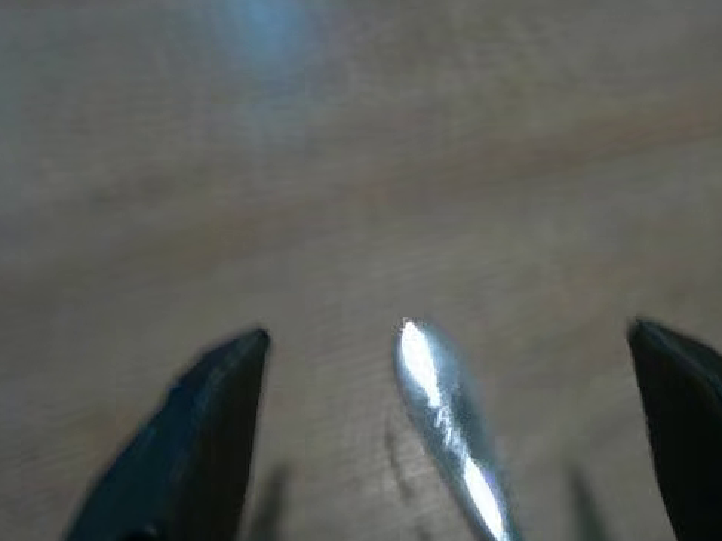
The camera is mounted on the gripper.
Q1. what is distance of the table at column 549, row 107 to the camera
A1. Along the camera's viewing axis, the table at column 549, row 107 is 9.5 inches out.

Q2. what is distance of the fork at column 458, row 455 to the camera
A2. Along the camera's viewing axis, the fork at column 458, row 455 is 6.5 inches out.

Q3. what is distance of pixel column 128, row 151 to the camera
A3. Along the camera's viewing axis, pixel column 128, row 151 is 9.3 inches out.

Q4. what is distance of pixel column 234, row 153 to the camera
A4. Along the camera's viewing axis, pixel column 234, row 153 is 9.2 inches out.

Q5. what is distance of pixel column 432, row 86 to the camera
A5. Along the camera's viewing axis, pixel column 432, row 86 is 9.8 inches out.

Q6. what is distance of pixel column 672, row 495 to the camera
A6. Along the camera's viewing axis, pixel column 672, row 495 is 3.5 inches out.

